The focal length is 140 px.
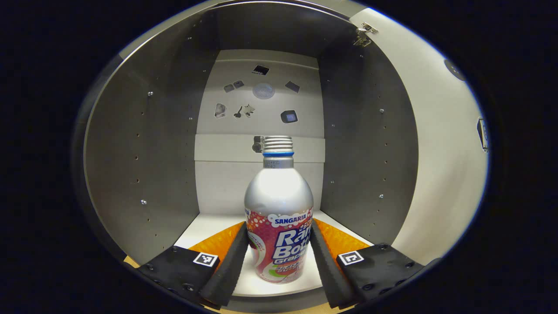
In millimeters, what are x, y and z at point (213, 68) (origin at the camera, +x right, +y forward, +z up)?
(-207, 325, 327)

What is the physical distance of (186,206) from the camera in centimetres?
24.9

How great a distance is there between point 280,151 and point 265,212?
53 mm

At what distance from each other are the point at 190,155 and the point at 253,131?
17.4 centimetres

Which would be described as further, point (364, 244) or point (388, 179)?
point (388, 179)

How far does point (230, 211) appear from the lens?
333mm

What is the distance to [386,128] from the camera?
0.167 m

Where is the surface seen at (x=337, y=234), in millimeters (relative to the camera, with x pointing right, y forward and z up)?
(52, 97, -77)

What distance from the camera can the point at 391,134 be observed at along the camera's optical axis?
6.17 inches

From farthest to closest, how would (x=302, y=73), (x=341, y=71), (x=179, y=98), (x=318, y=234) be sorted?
(x=302, y=73) → (x=341, y=71) → (x=179, y=98) → (x=318, y=234)

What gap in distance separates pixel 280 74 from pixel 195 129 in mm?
307

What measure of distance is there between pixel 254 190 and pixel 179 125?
0.803 feet

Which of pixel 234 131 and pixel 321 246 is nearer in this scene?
pixel 321 246

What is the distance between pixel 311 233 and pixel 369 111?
242mm

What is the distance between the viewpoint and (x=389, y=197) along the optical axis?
0.508 ft

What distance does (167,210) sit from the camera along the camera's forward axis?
0.552 feet

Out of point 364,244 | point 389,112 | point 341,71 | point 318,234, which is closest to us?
point 364,244

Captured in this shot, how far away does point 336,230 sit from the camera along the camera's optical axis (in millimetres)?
105

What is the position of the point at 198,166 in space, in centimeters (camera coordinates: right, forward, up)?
(-20.9, 32.2, -2.7)

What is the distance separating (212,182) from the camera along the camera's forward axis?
328mm

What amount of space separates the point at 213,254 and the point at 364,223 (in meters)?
0.255

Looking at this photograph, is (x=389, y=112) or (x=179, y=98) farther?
(x=179, y=98)

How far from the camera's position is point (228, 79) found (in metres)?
0.334
